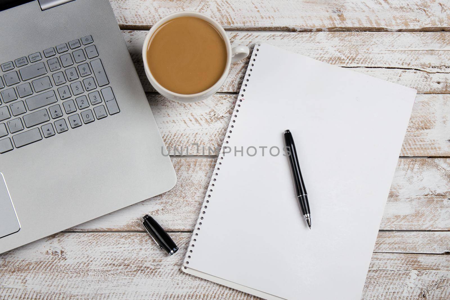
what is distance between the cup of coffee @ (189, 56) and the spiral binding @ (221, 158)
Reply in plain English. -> Approximately 0.140 meters.
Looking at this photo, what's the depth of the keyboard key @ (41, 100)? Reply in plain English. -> Approximately 0.454 meters.
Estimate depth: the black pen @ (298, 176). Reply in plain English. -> Its depth is about 0.493 meters.
